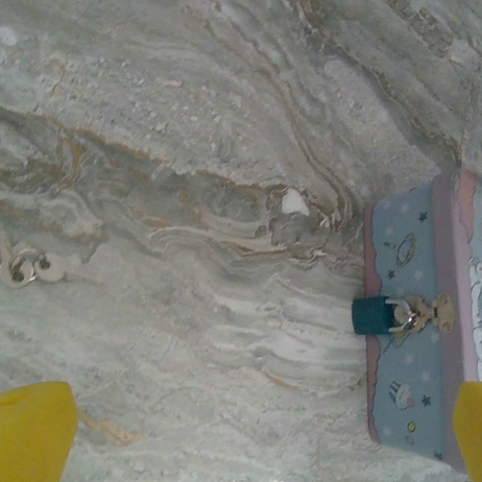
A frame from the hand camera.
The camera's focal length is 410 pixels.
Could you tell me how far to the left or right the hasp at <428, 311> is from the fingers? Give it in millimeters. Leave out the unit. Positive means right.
+97
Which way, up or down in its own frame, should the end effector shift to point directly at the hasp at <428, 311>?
down
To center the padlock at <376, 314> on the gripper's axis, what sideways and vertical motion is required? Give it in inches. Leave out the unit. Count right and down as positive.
[+2.8, +3.1]
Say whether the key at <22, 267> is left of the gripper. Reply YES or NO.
YES.
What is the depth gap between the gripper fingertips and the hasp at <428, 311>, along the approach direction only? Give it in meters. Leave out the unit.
0.133
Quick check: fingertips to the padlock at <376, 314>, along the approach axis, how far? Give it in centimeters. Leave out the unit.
15.2
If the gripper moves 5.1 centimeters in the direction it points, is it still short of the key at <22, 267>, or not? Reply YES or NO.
YES.
